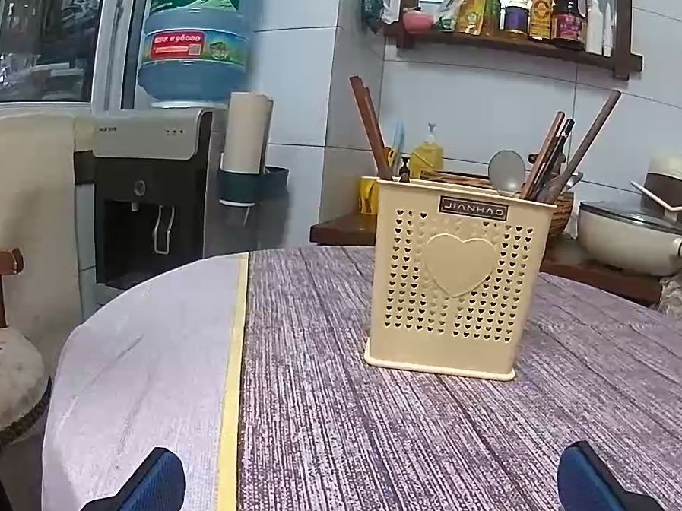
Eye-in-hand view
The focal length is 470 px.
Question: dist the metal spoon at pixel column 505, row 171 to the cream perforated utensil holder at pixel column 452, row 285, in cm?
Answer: Around 12.0 cm, point to point.

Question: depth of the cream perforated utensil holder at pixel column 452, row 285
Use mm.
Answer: Estimated at 367 mm.

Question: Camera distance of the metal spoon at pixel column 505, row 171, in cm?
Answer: About 39.0 cm.

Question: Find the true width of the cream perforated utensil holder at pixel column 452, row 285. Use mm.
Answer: I'd say 129 mm.

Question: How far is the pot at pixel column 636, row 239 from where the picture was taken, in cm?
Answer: It's 84.4 cm away.

